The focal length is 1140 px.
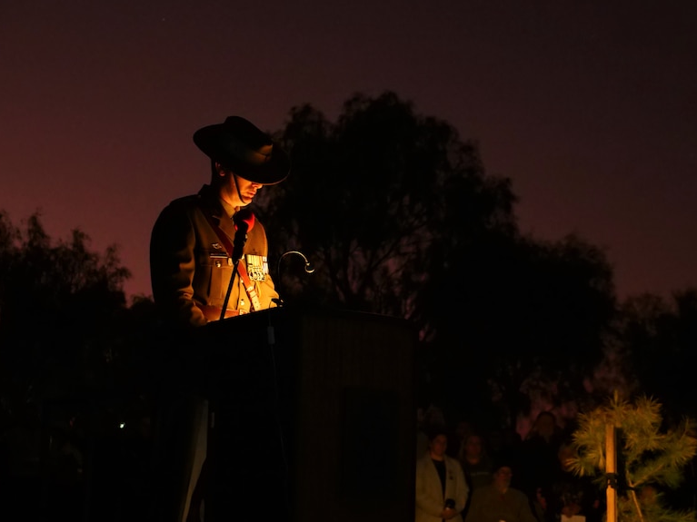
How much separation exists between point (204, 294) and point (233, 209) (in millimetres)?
493

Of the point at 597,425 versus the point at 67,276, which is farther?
the point at 67,276

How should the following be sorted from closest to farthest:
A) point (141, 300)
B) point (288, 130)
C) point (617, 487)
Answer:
point (617, 487) → point (288, 130) → point (141, 300)

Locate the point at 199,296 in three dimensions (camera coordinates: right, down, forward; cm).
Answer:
(-63, 15, 482)

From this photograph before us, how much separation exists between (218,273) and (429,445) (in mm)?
6052

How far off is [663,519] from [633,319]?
137 ft

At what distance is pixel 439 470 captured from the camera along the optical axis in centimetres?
1023

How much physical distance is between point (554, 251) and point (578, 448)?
96.6 feet

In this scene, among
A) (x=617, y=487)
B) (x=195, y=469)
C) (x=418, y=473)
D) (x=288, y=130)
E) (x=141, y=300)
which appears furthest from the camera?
(x=141, y=300)

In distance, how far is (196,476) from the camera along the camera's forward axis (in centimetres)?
445

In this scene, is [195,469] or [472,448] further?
[472,448]

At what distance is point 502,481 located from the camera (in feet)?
33.9

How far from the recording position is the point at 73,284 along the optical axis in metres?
52.7

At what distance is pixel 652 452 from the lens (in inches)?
326

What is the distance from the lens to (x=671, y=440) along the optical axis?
26.4 ft

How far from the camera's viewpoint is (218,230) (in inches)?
194

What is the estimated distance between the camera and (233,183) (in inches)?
199

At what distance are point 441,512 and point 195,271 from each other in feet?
18.9

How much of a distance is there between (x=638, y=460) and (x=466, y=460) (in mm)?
3219

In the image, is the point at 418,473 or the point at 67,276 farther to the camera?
the point at 67,276

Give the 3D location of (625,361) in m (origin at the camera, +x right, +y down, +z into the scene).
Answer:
(10.70, 3.90, 44.02)

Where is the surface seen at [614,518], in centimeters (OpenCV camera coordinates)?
(168, 163, 721)

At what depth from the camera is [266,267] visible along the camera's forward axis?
4.94 meters
